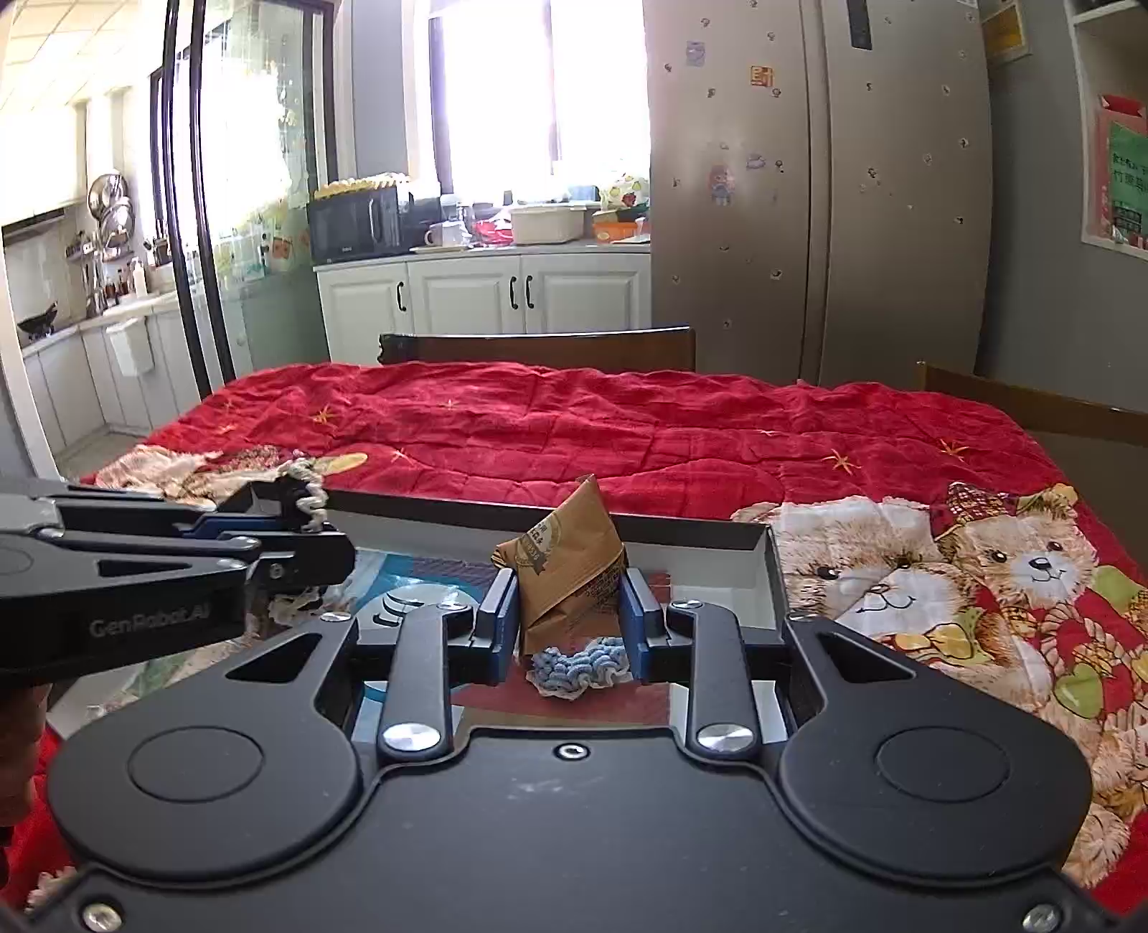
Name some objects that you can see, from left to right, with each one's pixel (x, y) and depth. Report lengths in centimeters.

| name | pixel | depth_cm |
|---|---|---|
| white plastic container | [128, 340] | 203.2 |
| white cabinet | [135, 420] | 244.9 |
| white plastic container | [138, 276] | 254.4 |
| white cabinet | [156, 387] | 225.1 |
| white cabinet | [170, 331] | 204.2 |
| white cabinet | [359, 304] | 193.8 |
| black microwave | [387, 221] | 177.1 |
| white mug | [451, 233] | 184.2 |
| white cabinet | [459, 295] | 182.1 |
| white plastic container | [545, 223] | 173.6 |
| white cabinet | [571, 293] | 172.4 |
| wooden chair | [672, 348] | 66.2 |
| beige refrigerator | [821, 169] | 104.8 |

